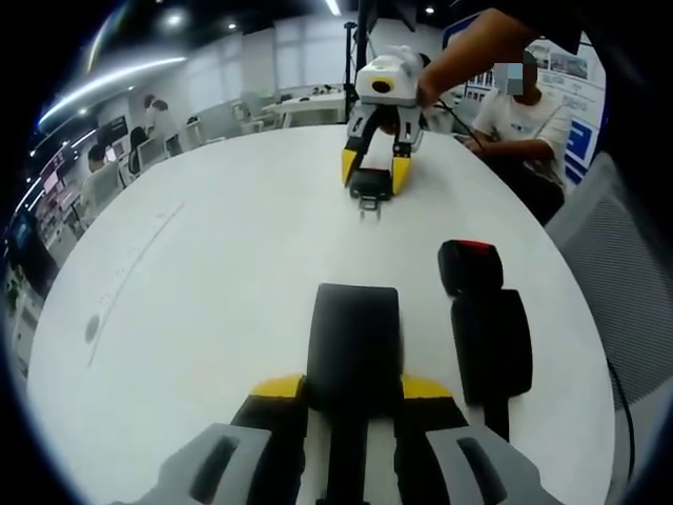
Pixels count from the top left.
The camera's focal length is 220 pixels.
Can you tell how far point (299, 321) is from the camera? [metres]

About 0.150m.

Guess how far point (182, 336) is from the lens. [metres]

Maybe 0.135m.

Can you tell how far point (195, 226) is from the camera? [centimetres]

The depth is 23.2cm.

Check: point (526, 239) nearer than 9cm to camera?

nope

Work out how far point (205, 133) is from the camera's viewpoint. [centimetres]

The depth is 258.7cm.

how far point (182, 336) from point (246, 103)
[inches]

About 148.1in apart.

